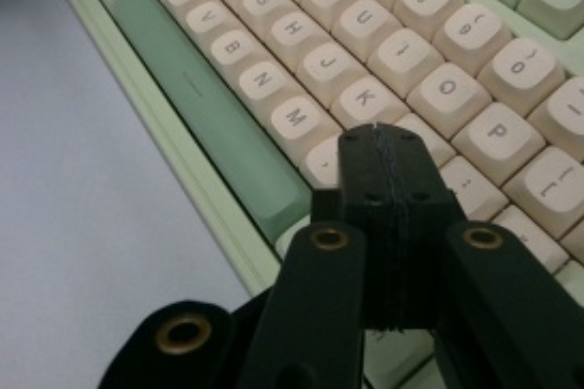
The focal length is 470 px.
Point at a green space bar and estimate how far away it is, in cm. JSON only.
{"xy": [270, 191], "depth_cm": 12.9}
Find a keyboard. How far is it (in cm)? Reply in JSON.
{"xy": [302, 7], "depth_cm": 16.5}
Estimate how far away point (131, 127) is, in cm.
18.4
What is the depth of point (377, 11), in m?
0.150
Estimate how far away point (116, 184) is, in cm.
17.2
